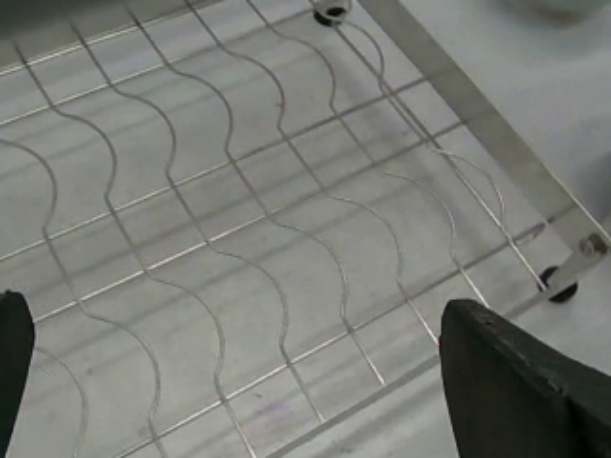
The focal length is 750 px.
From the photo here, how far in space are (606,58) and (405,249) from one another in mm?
251

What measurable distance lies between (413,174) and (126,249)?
0.196 meters

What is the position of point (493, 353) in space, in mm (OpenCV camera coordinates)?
(29, 19, 117)

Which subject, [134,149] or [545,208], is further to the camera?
[134,149]

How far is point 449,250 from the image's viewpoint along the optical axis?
19.04 inches

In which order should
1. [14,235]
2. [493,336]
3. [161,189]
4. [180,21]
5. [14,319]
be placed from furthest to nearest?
[180,21] > [161,189] > [14,235] > [14,319] > [493,336]

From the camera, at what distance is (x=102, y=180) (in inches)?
18.43

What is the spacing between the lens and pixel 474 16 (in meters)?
0.595

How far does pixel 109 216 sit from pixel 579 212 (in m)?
0.274

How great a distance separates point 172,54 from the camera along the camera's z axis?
0.528 meters

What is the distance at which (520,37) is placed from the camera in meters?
0.591

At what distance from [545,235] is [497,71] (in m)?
0.140

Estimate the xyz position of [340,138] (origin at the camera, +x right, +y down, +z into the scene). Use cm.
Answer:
(2.4, -6.2, 51.4)

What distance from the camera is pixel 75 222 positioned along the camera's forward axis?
1.478ft

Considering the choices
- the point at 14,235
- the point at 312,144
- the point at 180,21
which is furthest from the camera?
the point at 180,21

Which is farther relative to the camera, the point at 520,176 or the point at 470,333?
the point at 520,176

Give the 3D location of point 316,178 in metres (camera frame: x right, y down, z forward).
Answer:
(0.006, -0.033, 0.496)

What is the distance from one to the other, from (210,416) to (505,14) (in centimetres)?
39.4

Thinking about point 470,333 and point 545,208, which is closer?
point 470,333

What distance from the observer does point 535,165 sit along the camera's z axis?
43.8 cm

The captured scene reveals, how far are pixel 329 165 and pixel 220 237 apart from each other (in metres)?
0.092

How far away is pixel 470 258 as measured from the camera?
0.484 meters

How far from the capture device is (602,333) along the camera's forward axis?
1.552ft
